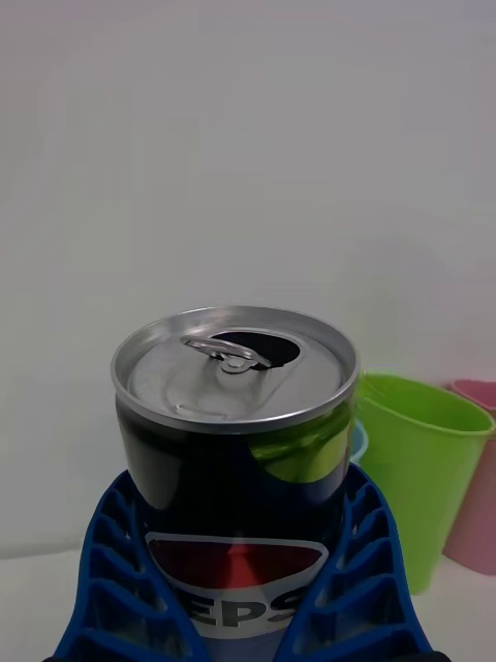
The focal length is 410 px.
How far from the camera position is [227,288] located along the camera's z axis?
43.5cm

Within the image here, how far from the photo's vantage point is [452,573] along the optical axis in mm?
529

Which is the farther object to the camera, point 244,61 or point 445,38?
point 445,38

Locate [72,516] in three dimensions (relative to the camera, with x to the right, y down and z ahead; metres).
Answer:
(-0.189, 0.200, 0.439)

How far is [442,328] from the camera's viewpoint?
22.41 inches

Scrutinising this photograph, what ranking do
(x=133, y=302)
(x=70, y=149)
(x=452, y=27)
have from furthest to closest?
(x=452, y=27) → (x=133, y=302) → (x=70, y=149)

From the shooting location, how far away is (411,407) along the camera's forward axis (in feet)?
1.824

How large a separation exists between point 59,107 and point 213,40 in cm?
15.5

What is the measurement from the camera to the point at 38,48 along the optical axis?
0.330 metres

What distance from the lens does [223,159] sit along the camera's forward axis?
403mm

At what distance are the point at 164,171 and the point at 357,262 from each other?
246 mm

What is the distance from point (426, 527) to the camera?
44.3 centimetres

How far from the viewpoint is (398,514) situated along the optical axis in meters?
0.440

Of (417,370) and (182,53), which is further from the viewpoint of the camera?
(417,370)

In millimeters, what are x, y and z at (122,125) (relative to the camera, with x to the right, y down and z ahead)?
(-111, -186, 362)

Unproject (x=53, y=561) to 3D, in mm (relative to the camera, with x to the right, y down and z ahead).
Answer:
(-210, 248, 437)

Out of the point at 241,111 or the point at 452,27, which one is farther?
the point at 452,27

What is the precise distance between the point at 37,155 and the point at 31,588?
16.26 inches

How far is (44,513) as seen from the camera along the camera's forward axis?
427 millimetres

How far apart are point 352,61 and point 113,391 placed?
1.415 feet

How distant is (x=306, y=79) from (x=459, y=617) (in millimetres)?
621

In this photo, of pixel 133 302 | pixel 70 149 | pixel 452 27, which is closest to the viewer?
pixel 70 149

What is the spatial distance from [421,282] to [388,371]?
12.6 cm
